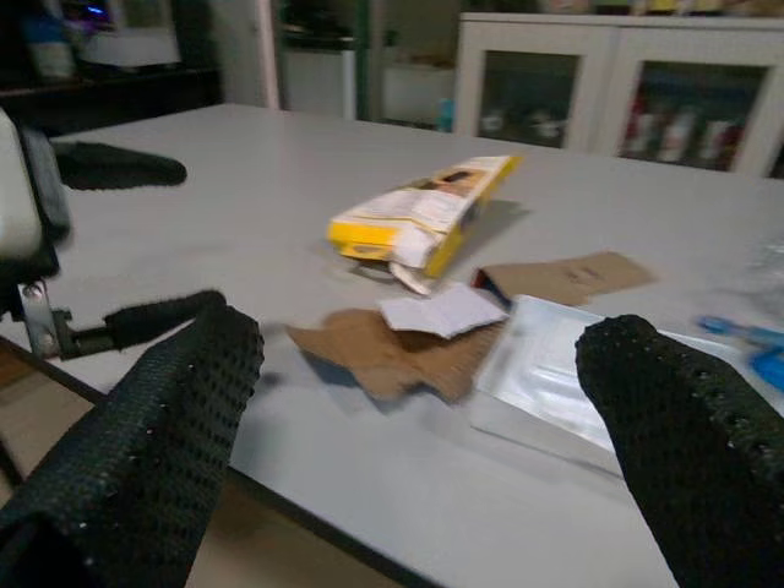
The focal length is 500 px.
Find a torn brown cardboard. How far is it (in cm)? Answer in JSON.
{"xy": [392, 348], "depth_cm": 30.4}
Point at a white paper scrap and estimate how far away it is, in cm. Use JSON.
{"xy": [445, 310], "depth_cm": 32.7}
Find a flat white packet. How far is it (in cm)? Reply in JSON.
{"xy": [556, 386], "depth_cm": 25.0}
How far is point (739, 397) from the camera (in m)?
0.065
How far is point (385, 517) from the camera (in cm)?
21.6
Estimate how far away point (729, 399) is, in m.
0.065
